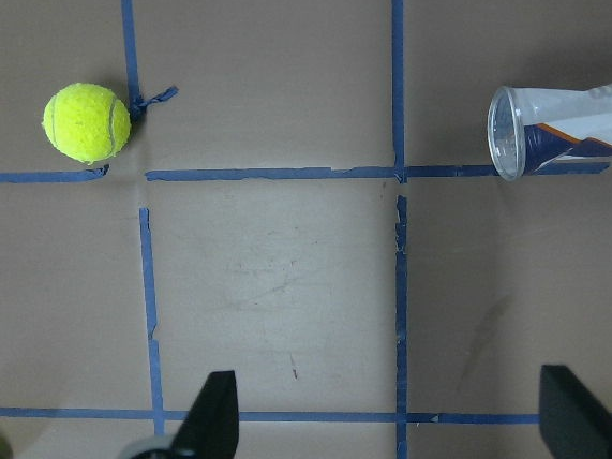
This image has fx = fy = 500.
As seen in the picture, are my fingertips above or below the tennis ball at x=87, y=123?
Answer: In the picture, the fingertips are below the tennis ball at x=87, y=123.
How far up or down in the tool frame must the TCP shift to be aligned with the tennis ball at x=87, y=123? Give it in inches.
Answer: The gripper should go 4 in up.
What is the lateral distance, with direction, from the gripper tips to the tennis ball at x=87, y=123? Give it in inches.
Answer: 9 in to the left, more or less.
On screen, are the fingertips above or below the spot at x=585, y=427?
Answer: The fingertips appear above the spot at x=585, y=427 in the photo.
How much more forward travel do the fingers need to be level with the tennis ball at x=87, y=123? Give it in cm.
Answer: 25 cm in the pointing direction.
